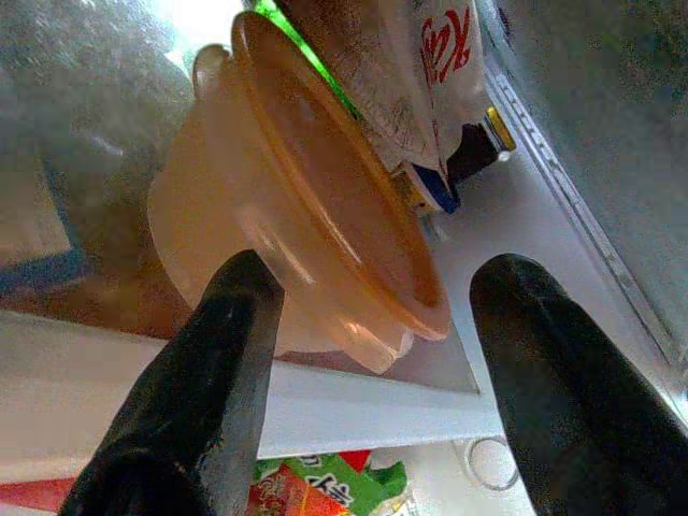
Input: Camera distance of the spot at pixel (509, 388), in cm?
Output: 8.3 centimetres
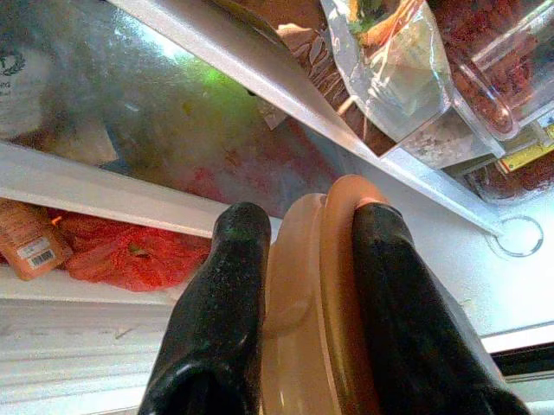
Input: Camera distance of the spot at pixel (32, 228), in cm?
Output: 34.3 centimetres
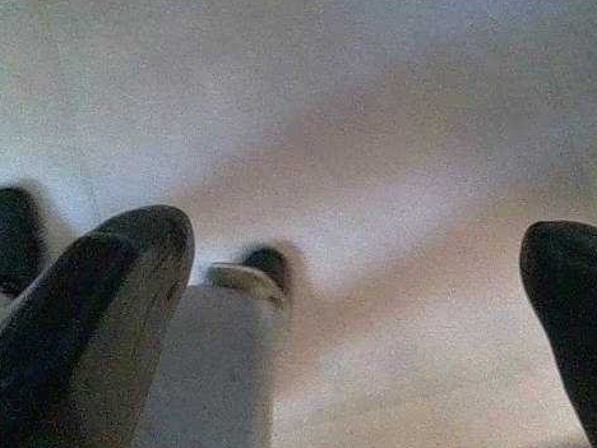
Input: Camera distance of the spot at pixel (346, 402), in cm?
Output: 62.1 centimetres
